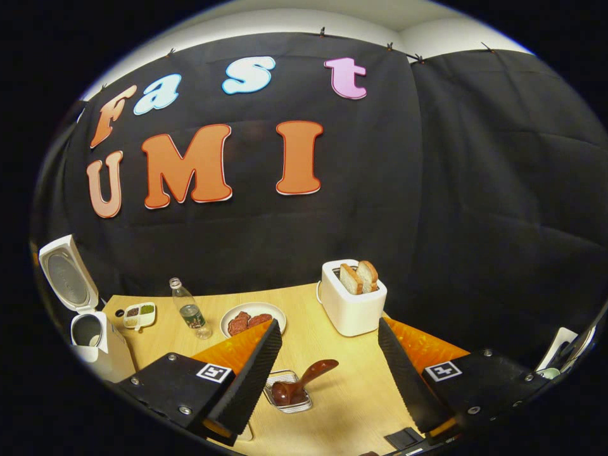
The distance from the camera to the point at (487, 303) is 45.0 centimetres.
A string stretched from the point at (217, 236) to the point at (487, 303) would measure 105.1 centimetres.
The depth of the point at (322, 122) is 65.9 centimetres.
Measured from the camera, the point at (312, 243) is 82.2 centimetres away.
